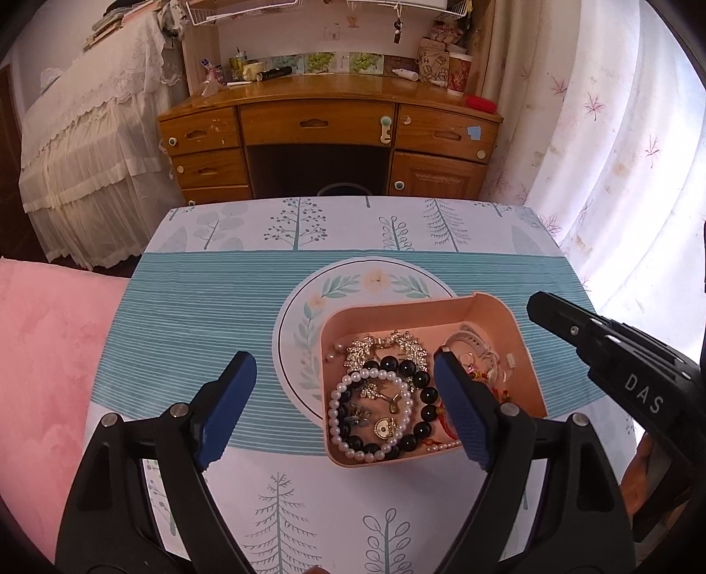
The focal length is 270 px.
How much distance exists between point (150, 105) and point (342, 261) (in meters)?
1.156

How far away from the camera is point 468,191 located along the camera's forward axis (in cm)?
93.8

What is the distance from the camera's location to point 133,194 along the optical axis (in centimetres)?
86.4

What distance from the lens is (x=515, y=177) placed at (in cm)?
69.5

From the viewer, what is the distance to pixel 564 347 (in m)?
0.260

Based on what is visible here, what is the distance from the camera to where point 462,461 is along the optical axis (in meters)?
0.192

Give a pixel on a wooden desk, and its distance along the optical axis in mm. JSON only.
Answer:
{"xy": [327, 128], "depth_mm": 798}

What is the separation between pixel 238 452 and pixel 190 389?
0.083m

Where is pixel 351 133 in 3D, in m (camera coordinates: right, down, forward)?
(0.015, -0.482, 0.810)

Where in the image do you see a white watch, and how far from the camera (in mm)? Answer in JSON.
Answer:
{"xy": [475, 338], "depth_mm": 257}

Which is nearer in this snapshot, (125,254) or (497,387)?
(497,387)

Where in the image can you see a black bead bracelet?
[419, 389]

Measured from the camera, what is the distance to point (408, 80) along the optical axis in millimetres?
959

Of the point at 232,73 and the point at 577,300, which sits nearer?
the point at 577,300

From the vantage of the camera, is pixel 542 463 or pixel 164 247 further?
pixel 164 247

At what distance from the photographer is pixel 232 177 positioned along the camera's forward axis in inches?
37.77

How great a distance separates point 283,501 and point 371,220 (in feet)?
1.215

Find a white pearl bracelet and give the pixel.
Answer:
[340,398]

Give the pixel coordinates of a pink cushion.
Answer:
(44, 353)

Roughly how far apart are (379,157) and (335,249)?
2.154 feet

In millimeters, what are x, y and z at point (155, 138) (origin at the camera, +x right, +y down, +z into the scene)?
(-817, -600, 832)

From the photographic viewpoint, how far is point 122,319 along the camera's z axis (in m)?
0.274

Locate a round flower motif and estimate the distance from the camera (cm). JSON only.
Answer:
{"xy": [309, 309], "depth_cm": 29.9}
